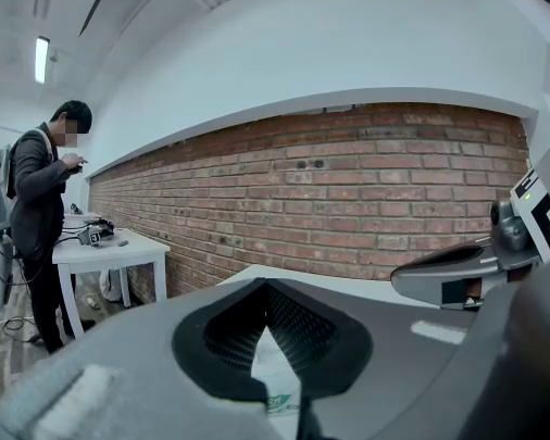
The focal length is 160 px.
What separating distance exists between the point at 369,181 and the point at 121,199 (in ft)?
6.41

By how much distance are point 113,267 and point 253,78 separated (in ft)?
3.31

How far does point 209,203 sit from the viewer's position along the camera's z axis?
77.4cm

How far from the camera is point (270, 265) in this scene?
66.4cm

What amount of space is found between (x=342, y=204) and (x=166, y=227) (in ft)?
3.24

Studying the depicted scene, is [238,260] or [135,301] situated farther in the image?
[135,301]

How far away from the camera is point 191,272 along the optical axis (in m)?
0.83

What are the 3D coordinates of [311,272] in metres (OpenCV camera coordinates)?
(0.137, 0.196, 0.606)

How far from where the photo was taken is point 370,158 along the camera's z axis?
20.33 inches

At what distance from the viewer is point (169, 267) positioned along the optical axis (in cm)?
91.6

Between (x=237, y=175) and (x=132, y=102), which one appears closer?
(x=237, y=175)

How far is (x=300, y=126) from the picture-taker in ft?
1.97

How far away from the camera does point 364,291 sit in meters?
0.45

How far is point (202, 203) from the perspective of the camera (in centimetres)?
79.1

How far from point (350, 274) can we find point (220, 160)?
2.470 ft

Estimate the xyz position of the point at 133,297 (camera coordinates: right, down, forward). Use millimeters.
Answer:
(-1299, 769, 1169)

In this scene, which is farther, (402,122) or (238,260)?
(238,260)

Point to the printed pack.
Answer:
(276, 390)
